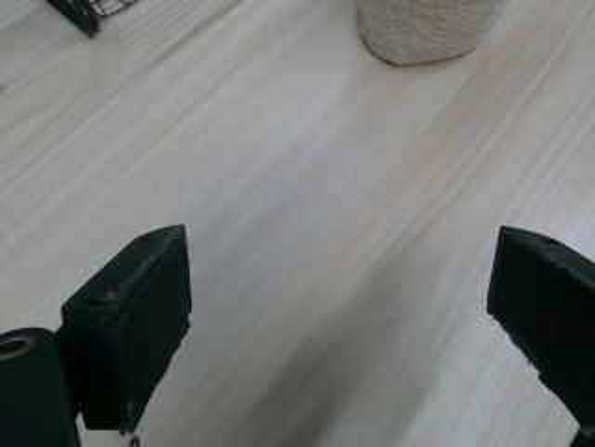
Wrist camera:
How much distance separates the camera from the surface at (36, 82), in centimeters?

18.4 centimeters

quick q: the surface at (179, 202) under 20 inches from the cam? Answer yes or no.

yes

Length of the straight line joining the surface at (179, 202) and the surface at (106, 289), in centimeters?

9.7 centimeters

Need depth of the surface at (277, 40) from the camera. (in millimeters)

192 millimeters

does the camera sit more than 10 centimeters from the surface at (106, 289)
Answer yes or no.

no

